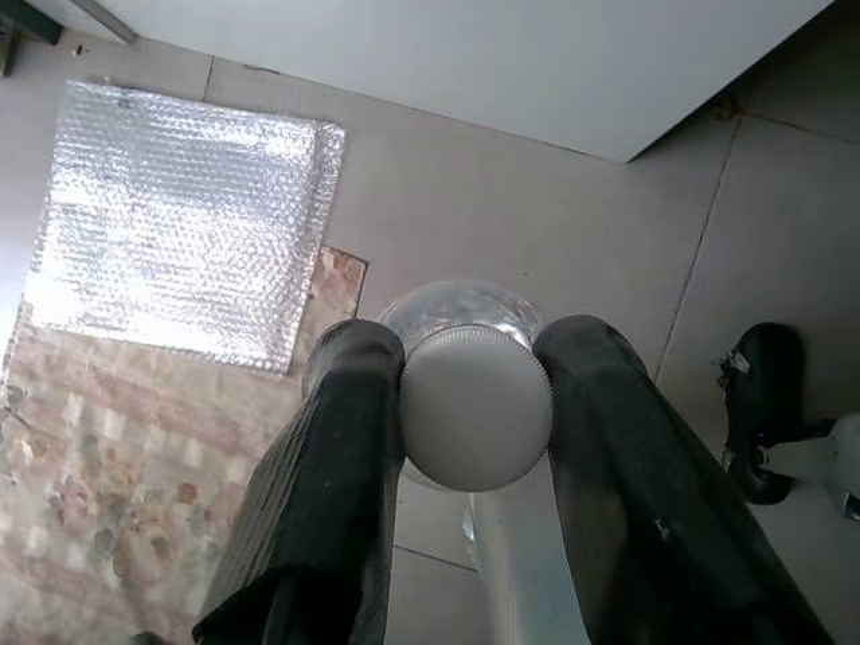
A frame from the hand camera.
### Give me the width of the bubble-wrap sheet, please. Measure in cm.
32.0 cm.

